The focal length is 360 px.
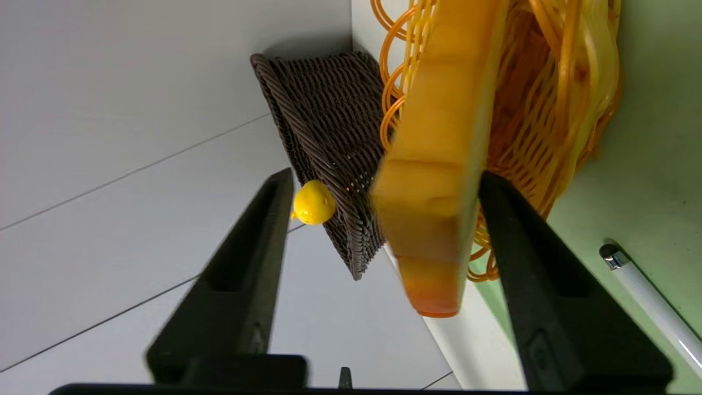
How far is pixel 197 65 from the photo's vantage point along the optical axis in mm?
325

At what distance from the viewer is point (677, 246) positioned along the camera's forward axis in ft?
0.45

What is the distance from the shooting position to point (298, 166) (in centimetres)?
53.6

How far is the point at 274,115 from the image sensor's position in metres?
0.41

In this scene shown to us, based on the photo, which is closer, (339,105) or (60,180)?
(339,105)

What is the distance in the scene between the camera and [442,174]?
0.307 ft

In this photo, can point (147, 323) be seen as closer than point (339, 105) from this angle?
No

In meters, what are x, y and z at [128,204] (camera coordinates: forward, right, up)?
(0.461, -0.294, -0.006)

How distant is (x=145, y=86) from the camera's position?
32.0 cm

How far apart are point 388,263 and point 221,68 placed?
1.766ft

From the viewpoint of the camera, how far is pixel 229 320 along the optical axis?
0.07m

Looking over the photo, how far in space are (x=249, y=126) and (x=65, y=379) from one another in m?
0.70

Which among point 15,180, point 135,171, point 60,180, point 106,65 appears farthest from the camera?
point 135,171

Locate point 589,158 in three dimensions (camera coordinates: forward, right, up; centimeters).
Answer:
(15.6, 10.4, 1.8)

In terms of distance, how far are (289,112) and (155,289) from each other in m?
0.64

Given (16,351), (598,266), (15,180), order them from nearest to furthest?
(598,266) < (15,180) < (16,351)

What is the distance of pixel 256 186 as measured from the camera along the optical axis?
1.885ft

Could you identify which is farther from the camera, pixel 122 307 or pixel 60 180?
pixel 122 307

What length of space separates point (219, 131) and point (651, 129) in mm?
399

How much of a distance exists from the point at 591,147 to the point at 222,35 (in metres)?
0.30

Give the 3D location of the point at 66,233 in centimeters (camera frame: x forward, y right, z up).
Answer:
(45.4, -37.1, -4.3)

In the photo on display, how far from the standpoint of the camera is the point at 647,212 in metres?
0.14

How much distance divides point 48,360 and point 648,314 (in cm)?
99.3
